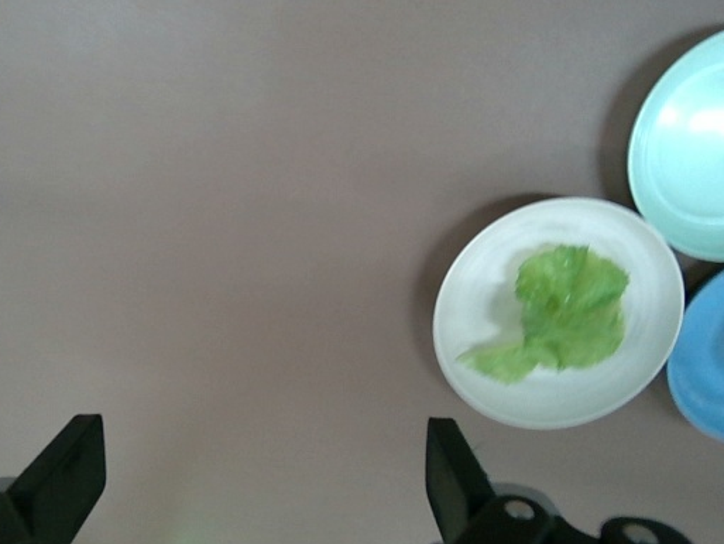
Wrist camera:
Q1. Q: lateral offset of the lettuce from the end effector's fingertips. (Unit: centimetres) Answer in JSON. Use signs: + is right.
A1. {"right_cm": 25.3}

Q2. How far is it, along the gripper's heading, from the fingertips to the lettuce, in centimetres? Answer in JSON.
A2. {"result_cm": 33.8}

